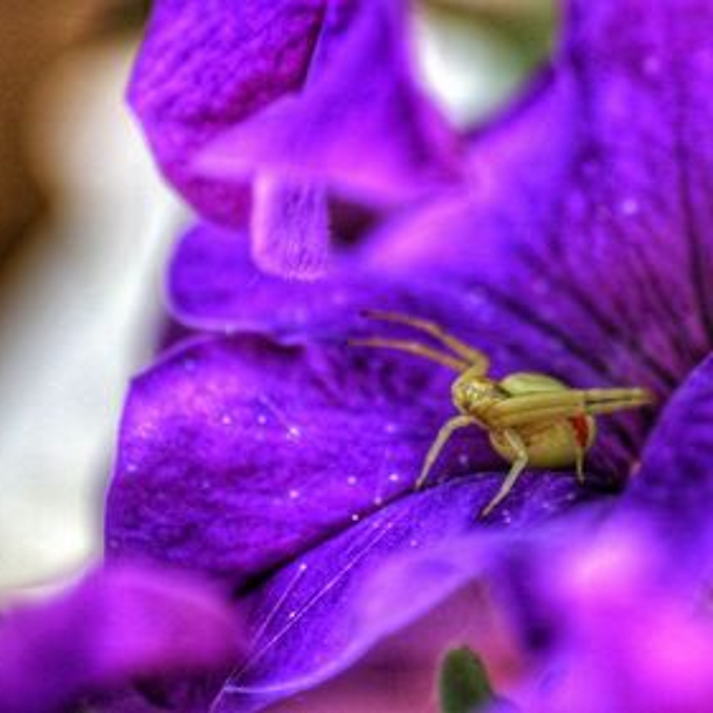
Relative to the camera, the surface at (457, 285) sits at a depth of 21.4 centimeters.
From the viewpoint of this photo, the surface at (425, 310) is 21.5 centimeters away.
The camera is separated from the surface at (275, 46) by 19.1 centimeters.
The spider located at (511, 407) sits 19.5 centimeters from the camera.
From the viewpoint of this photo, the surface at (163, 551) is 20.2 centimeters away.
